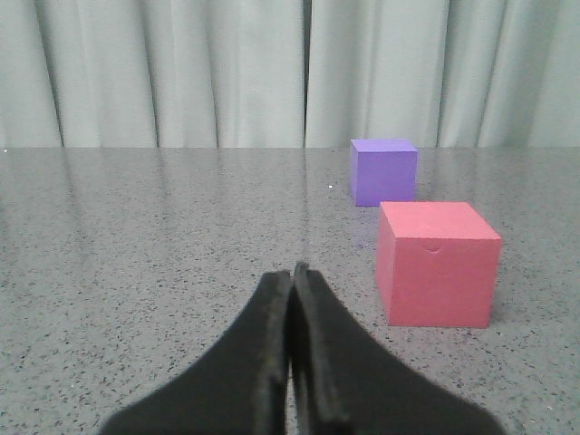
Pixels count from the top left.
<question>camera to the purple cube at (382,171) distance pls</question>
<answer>approximately 45.5 cm</answer>
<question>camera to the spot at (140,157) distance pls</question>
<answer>approximately 68.2 cm</answer>
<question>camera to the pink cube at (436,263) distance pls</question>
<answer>approximately 26.1 cm</answer>
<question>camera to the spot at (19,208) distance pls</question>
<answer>approximately 48.0 cm</answer>
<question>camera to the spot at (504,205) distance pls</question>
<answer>approximately 47.0 cm</answer>
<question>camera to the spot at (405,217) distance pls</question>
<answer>approximately 28.5 cm</answer>
